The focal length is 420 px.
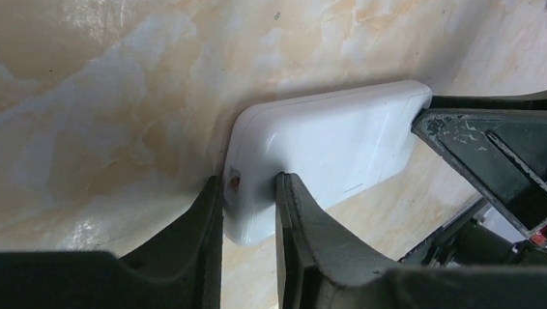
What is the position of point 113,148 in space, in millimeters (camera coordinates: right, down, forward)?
(-43, -2, 112)

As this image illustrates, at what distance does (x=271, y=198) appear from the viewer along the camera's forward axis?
6.00 inches

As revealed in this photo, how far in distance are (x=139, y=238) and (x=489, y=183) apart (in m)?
0.181

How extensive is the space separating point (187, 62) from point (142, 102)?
0.055ft

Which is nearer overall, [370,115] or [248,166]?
[248,166]

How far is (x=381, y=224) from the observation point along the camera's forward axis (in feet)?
1.080

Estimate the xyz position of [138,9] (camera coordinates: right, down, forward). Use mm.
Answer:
(-32, -35, 96)

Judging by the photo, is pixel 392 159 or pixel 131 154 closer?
pixel 131 154

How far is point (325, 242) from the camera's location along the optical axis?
0.095m

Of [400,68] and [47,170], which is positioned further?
[400,68]

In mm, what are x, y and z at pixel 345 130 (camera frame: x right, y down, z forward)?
(28, -10, 167)

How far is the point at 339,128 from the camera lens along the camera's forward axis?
0.533 ft

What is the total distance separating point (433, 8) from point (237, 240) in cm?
15.0

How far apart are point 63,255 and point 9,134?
0.069 meters

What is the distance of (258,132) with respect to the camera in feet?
0.445

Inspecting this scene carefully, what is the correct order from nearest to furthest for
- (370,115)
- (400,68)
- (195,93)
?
(195,93) → (370,115) → (400,68)

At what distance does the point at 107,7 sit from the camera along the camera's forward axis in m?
0.091

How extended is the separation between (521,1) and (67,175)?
332mm

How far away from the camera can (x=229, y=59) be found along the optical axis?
126 mm

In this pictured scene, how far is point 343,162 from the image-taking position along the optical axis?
0.181 m

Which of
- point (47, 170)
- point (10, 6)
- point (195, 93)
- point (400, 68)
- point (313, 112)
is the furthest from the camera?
point (400, 68)

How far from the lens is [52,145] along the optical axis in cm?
9.8

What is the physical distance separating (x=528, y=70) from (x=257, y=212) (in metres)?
0.409
